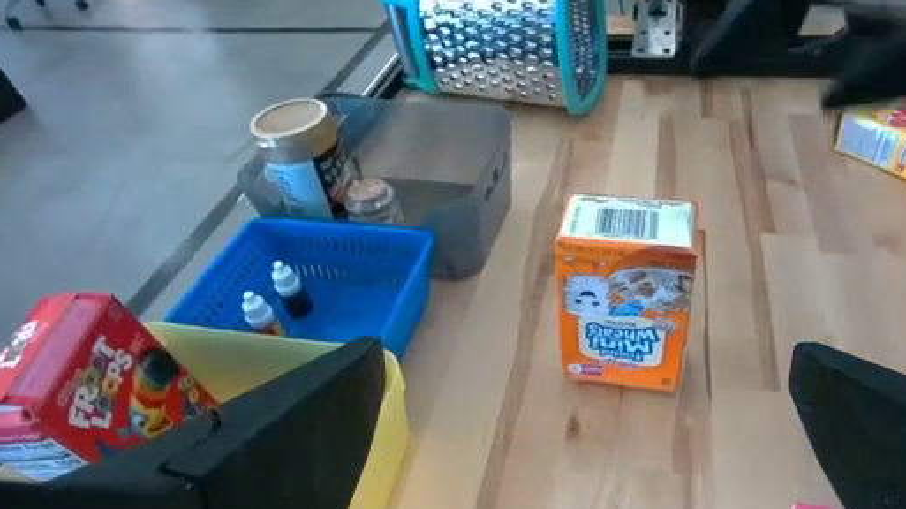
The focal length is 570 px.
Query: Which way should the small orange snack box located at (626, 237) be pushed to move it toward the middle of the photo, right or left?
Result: left
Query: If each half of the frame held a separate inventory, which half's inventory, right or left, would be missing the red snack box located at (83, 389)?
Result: right
